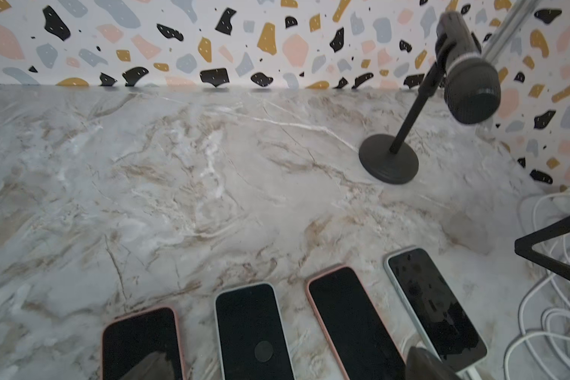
[request] What's the approach distance from the fingertips to the pink-cased phone at (327, 272) in centimetres?
[reply] About 20.6 centimeters
[request] Given the gripper's current pointing direction, how far ahead of the fingertips is the pink phone at (369, 358) in centimetres?
[reply] About 12.9 centimeters
[request] How much left-right adjustment before the fingers are lined up with the pink phone at (369, 358) in centimetres?
[reply] Right: 9.3 centimeters
